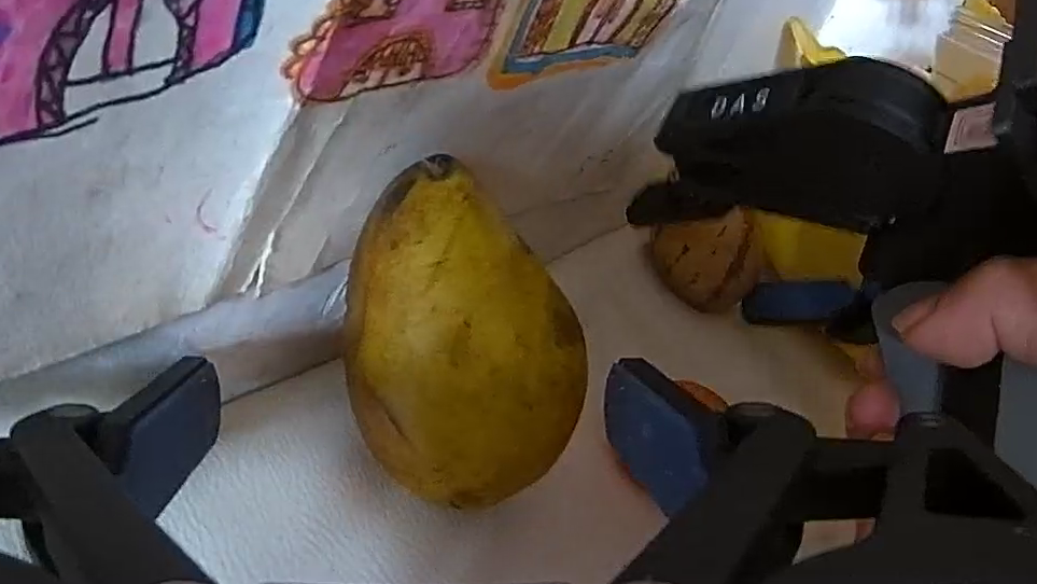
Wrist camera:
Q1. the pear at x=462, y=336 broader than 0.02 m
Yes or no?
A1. yes

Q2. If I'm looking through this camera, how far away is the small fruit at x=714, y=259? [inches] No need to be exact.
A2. 11

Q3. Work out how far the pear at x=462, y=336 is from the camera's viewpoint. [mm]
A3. 148

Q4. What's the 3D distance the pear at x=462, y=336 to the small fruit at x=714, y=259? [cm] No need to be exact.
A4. 17

